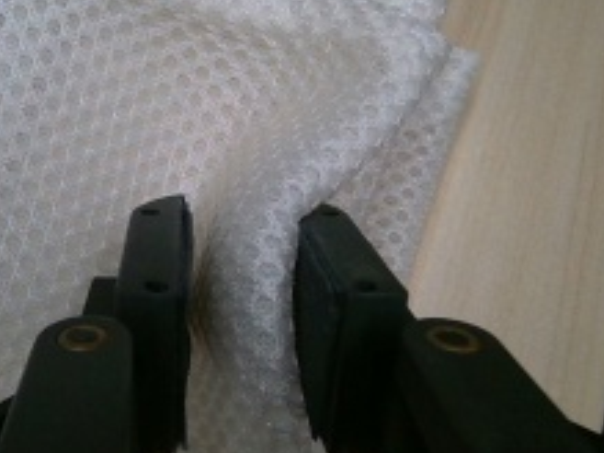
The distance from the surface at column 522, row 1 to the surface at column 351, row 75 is 6.7 centimeters.
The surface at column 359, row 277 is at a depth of 8.0 centimeters.
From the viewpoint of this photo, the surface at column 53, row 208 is 10.6 centimeters away.
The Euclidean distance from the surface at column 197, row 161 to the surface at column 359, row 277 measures 4.6 centimeters.
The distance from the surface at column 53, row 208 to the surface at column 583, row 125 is 11.6 centimeters.
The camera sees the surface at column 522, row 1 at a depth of 15.2 centimeters.
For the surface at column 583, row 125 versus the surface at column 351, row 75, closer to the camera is the surface at column 351, row 75.
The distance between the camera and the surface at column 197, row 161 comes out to 11.2 centimeters.
